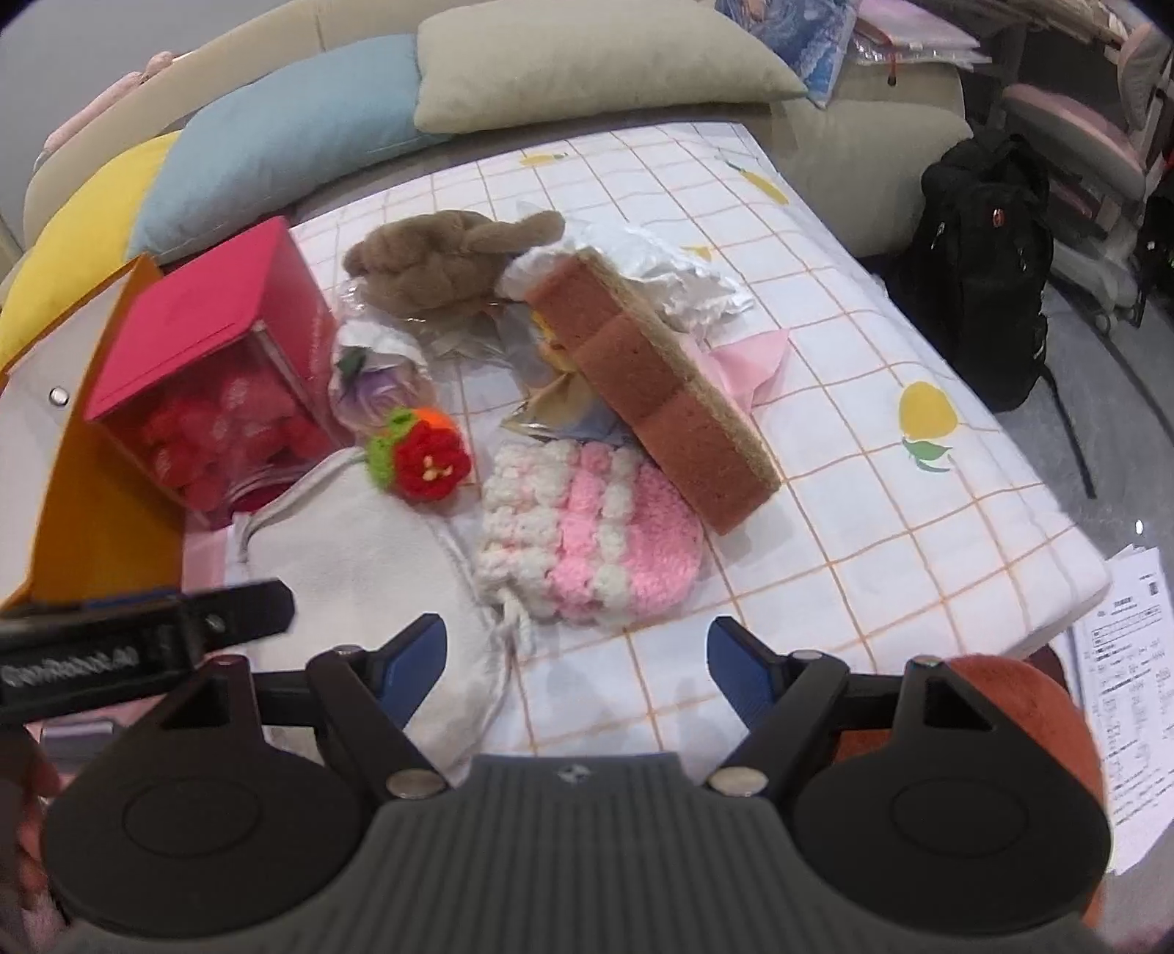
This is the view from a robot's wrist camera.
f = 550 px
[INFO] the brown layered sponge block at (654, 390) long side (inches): 4.5
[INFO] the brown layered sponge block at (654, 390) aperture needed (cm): 3.2
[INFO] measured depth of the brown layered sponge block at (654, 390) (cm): 19.0
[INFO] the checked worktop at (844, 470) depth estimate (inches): 10.1
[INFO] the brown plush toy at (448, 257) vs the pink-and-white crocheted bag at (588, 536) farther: brown plush toy
